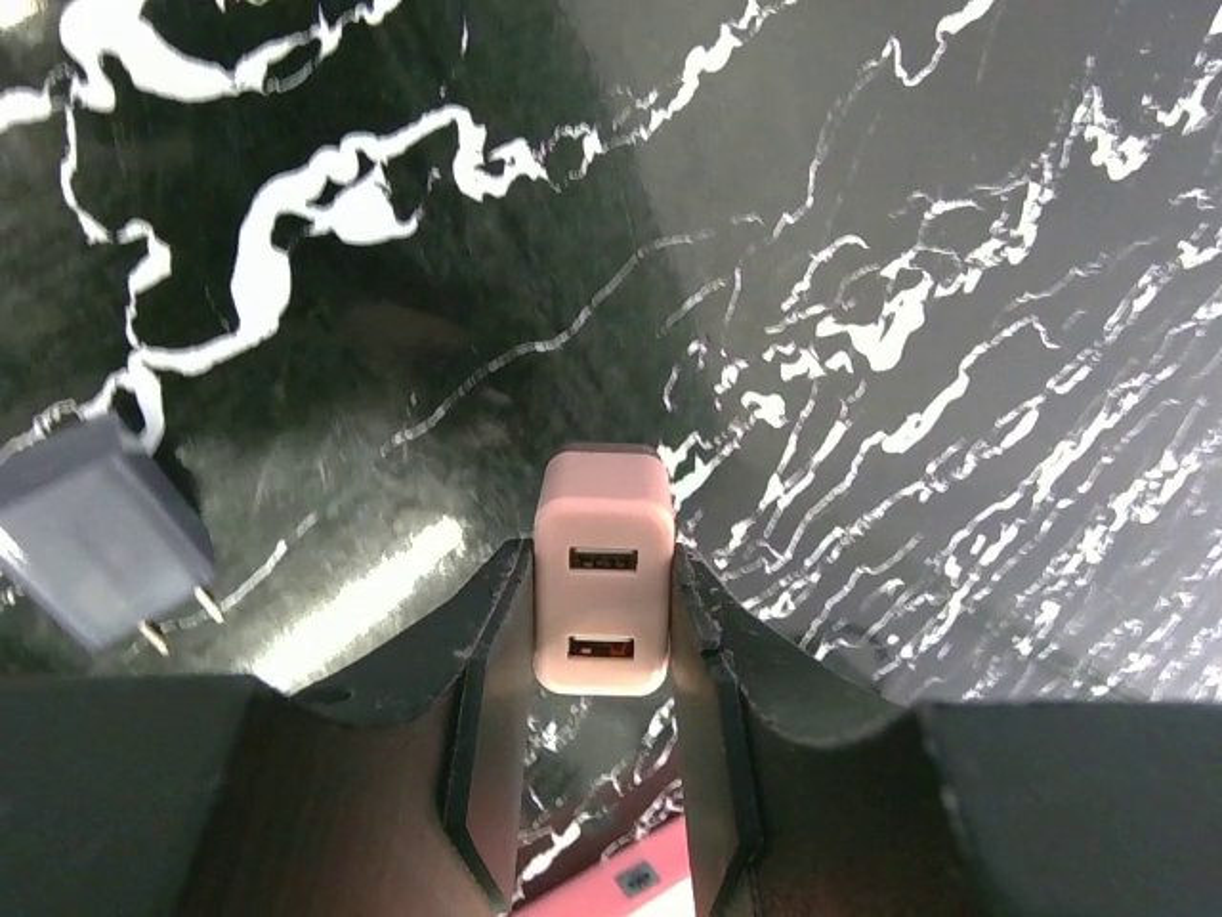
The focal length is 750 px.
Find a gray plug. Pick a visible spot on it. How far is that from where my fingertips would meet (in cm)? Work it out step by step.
Where the fingertips would meet: at (604, 562), depth ≈ 14.9 cm
Gray plug: at (104, 543), depth ≈ 13.7 cm
Forward = object depth - fingertip depth = 13.7 - 14.9 = -1.2 cm
Right of the fingertips ≈ -9.3 cm
Down from the fingertips ≈ -0.5 cm
Straight-line distance = √(forward² + right² + down²) = √((-1.2)² + (-9.3)² + (-0.5)²) = 9.4 cm
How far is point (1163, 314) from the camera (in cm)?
40.0
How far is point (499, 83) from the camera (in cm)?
17.0
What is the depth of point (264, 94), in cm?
14.7
